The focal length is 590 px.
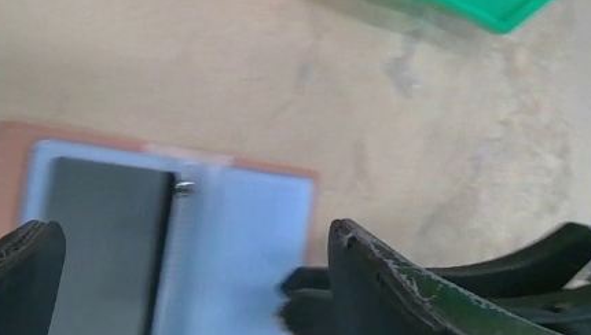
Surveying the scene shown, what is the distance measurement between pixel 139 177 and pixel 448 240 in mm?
247

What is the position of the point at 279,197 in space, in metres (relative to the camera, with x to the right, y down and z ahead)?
(-0.008, 0.013, 0.275)

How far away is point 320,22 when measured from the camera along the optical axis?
290 millimetres

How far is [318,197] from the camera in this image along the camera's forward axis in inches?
11.87

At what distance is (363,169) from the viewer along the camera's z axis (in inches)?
12.86

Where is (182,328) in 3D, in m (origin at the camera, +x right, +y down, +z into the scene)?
(-0.046, 0.065, 0.238)

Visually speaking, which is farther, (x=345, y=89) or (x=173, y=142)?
(x=345, y=89)

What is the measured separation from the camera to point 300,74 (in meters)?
0.28

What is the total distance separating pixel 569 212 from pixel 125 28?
468mm

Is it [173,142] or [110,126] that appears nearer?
[110,126]

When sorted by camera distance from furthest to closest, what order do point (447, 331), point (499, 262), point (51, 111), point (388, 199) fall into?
point (388, 199), point (499, 262), point (51, 111), point (447, 331)

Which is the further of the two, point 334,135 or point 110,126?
point 334,135

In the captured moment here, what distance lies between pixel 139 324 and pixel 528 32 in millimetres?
374

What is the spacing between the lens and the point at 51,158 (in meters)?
0.19

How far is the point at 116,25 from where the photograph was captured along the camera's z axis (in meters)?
0.21

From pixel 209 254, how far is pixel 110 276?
4.7cm

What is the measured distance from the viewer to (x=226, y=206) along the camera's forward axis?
0.25 m

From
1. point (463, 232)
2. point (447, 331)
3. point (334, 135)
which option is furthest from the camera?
point (463, 232)

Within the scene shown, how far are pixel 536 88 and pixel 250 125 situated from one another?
0.999 feet

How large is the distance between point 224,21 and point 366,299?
0.529 feet

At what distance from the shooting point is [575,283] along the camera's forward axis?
23.7 cm

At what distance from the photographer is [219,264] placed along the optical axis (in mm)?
251

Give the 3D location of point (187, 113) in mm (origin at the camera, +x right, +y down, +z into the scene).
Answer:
(-44, -22, 236)
